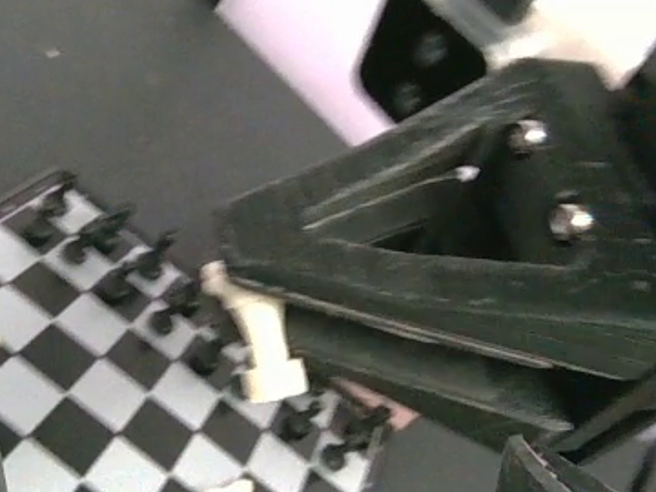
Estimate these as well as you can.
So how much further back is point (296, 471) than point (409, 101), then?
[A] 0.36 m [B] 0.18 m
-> B
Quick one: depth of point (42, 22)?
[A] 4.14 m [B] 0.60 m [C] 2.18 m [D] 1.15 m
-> B
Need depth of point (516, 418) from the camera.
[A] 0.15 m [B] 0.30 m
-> A
